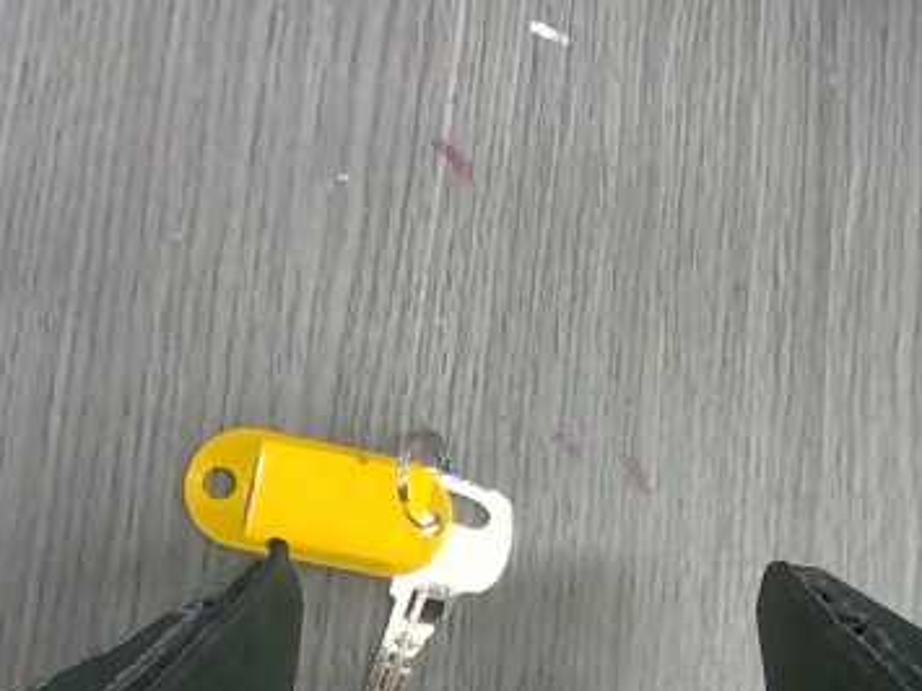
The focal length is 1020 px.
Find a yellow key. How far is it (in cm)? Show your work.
Position in the image: (323, 497)
Edges: (188, 477), (448, 529)
Size in pixels = √((448 − 188)² + (529 − 477)²) = 265 px
True size ≈ 4.8 cm
Distance = focal length × true size ÷ size in pixels = 1020 × 4.8 ÷ 265 = 18.5 cm
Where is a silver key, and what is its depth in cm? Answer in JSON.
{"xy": [471, 559], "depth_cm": 19.4}
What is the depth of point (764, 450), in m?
0.21
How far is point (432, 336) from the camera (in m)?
0.20
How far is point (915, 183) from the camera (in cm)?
22.8
